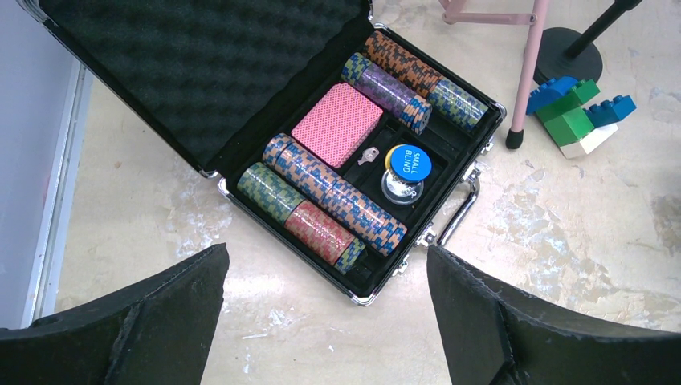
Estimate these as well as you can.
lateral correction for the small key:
right
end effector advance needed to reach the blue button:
222 mm
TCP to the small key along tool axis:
240 mm
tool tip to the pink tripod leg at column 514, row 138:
375 mm
